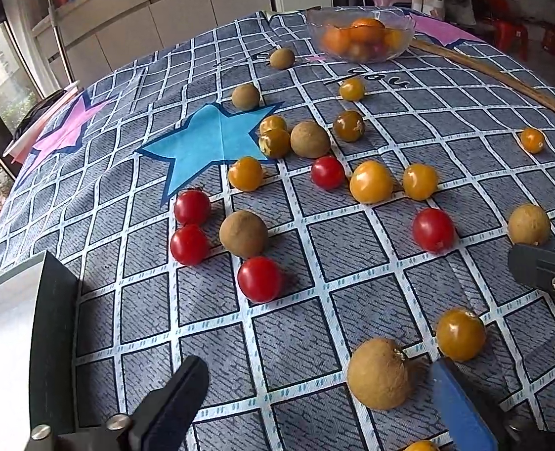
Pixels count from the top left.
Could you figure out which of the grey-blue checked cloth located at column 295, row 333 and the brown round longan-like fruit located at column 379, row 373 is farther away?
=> grey-blue checked cloth
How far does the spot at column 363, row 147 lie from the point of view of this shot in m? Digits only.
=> 0.203
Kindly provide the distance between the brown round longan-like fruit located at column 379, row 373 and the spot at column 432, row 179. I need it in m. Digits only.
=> 0.114
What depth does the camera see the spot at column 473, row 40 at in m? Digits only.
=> 0.338
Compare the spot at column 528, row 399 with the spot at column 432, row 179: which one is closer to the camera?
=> spot at column 528, row 399
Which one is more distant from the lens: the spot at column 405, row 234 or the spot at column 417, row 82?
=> spot at column 417, row 82
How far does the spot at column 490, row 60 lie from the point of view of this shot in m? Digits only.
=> 0.294
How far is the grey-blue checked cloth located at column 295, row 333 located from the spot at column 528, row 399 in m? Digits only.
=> 0.117
